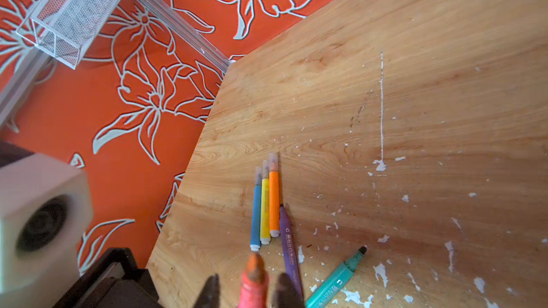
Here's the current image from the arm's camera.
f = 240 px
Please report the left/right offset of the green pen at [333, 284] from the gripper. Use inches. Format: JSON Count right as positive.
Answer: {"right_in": 3.5}
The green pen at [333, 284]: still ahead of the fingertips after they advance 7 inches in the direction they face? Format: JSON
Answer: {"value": false}
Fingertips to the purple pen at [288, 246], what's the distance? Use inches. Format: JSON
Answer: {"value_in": 9.0}
